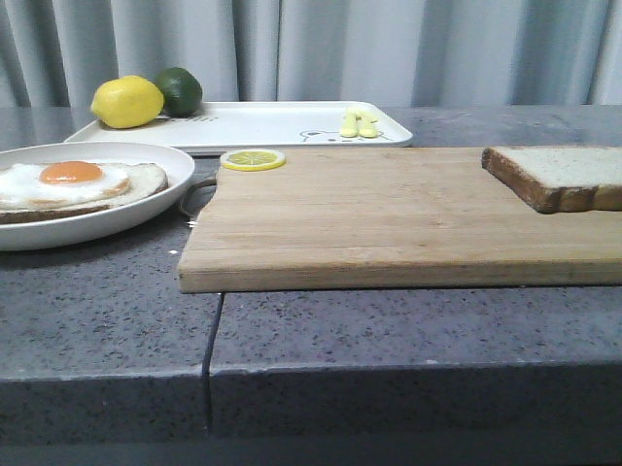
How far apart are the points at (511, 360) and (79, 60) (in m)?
0.799
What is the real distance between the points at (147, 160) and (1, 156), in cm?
11.8
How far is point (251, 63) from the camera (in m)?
0.781
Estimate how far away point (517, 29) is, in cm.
77.4
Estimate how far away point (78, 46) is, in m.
0.765
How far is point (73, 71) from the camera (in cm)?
77.2
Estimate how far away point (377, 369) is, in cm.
20.8
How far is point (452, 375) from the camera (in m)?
0.211
